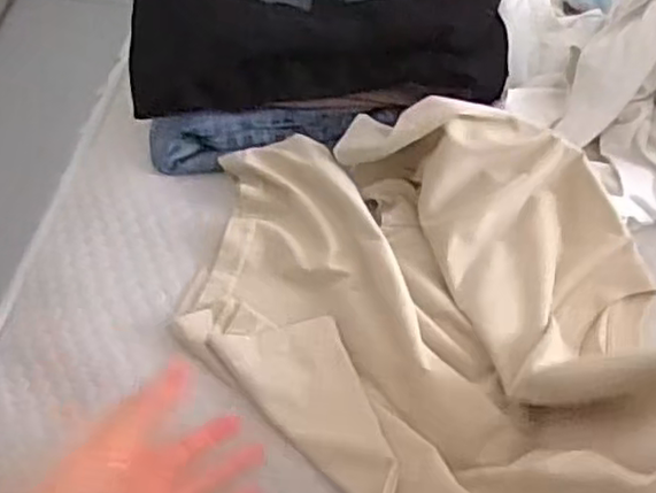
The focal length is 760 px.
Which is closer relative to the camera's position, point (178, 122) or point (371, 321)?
point (371, 321)

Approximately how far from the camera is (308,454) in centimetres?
53.1

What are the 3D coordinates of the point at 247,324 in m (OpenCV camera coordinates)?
(-0.062, 0.061, 0.593)

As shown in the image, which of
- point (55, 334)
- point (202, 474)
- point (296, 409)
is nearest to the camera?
point (202, 474)

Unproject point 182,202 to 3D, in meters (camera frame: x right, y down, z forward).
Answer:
(-0.128, -0.038, 0.685)

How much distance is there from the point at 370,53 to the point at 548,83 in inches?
6.37

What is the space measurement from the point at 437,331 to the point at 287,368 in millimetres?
117

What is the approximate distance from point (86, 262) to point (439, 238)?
0.297 m

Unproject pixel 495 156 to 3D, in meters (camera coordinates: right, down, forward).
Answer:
(0.135, -0.072, 0.607)

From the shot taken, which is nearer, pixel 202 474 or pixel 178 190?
pixel 202 474

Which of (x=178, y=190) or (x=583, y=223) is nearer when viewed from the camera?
(x=583, y=223)

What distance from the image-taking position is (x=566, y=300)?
604 millimetres

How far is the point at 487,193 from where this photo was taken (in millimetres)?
611

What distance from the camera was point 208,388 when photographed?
22.69 inches

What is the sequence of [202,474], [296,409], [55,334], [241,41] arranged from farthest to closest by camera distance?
[241,41] > [55,334] > [296,409] > [202,474]

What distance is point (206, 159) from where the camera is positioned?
0.698 metres

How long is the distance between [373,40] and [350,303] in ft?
0.816

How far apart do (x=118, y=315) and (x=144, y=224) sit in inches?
3.76

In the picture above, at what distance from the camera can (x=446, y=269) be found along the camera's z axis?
612mm

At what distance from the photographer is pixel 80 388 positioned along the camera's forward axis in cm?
58.7

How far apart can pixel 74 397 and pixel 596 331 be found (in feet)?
1.330

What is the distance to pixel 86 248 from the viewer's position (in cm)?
66.5

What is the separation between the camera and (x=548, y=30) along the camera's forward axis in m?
0.741
